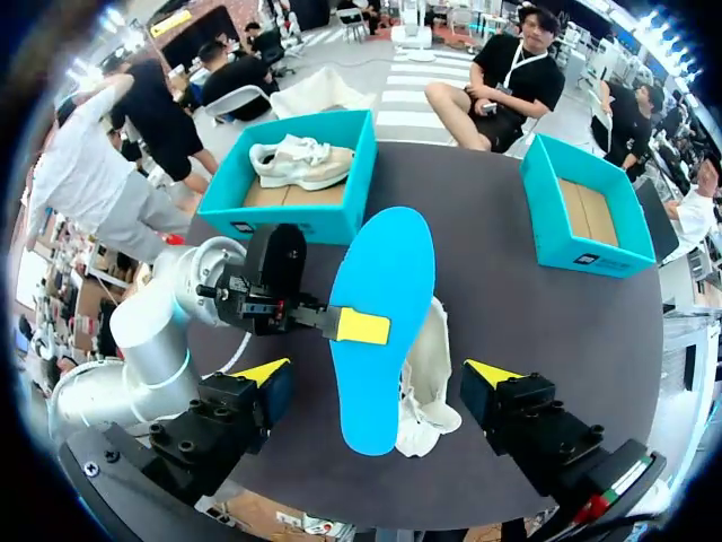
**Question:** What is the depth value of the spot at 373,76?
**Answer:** approx. 2043 mm

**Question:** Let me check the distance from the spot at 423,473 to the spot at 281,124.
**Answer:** approx. 876 mm

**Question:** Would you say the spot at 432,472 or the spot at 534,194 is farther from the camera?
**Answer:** the spot at 534,194

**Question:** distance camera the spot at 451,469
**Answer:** approx. 344 mm

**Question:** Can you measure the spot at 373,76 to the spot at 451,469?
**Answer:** approx. 3233 mm

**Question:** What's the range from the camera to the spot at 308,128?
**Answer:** approx. 508 mm

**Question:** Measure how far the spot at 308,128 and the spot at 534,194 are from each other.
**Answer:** approx. 590 mm

